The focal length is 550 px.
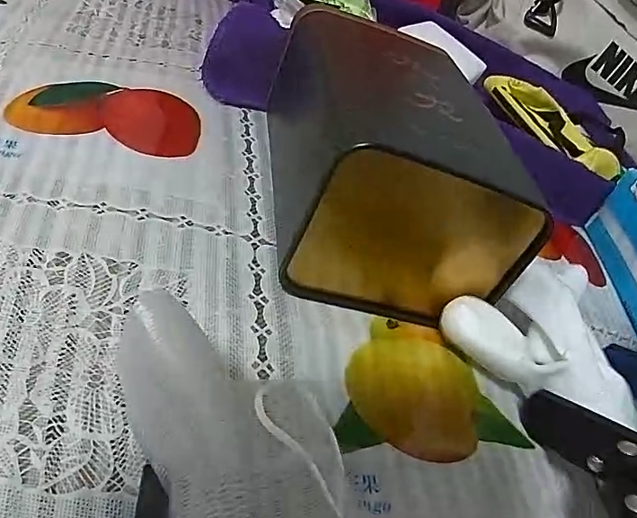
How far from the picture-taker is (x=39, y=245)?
15.4 cm

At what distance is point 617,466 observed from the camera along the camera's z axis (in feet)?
0.468

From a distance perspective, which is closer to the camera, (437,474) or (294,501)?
(294,501)

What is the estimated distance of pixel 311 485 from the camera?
133 mm

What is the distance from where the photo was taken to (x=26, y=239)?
0.154 meters

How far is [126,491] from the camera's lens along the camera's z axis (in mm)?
113

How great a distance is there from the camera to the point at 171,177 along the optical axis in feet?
0.660

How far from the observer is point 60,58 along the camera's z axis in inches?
9.39

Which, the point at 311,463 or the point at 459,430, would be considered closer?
the point at 311,463

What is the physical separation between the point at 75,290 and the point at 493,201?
127 mm

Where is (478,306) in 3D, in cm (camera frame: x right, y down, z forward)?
(5.6, 1.5, 18.8)

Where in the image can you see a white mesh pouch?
[197,438]

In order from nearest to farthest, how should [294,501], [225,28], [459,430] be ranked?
1. [294,501]
2. [459,430]
3. [225,28]

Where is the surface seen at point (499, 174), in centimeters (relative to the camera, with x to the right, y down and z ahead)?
(5.8, -2.7, 16.6)

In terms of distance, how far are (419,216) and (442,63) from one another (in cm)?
10.0

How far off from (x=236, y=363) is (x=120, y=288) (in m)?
0.041

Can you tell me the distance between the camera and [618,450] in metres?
0.145
